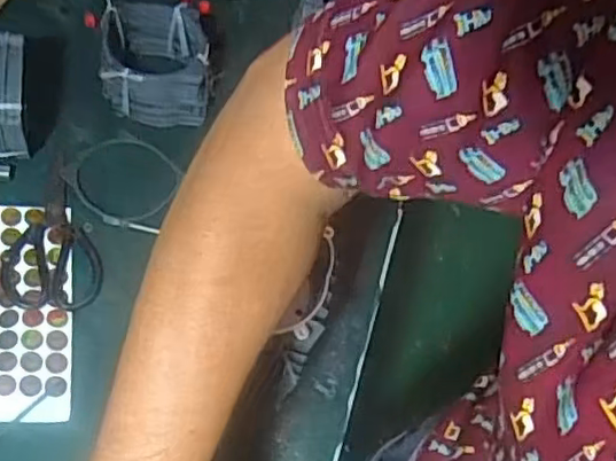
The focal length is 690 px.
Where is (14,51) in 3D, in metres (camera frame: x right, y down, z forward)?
(-0.304, -0.184, 0.706)

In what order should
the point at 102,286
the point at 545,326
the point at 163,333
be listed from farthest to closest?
the point at 102,286 → the point at 163,333 → the point at 545,326

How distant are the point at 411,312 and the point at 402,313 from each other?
0.021 m

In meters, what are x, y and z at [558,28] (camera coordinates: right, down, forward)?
(0.079, -0.064, 0.250)

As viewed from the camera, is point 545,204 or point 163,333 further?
point 163,333

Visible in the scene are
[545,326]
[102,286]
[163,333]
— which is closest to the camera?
[545,326]

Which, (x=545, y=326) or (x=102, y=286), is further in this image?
(x=102, y=286)

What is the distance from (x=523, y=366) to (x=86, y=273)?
55.7cm

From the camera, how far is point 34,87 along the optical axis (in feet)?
2.634

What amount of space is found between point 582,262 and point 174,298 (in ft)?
0.587

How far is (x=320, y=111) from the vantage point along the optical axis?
1.032 feet

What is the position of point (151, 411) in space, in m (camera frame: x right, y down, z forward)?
(-0.079, 0.091, 0.333)

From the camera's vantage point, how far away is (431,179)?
309 mm

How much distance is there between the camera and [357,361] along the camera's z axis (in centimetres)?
75.0

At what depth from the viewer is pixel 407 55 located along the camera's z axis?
28.4 cm

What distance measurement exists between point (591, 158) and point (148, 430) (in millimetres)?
228

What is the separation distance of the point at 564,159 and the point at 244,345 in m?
0.166

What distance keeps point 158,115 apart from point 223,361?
1.788 ft

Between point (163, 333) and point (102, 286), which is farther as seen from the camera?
point (102, 286)

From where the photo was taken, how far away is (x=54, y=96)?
0.812 metres

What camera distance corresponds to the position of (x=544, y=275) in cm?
26.0

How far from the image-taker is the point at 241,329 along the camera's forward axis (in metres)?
0.337

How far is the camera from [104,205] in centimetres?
76.5
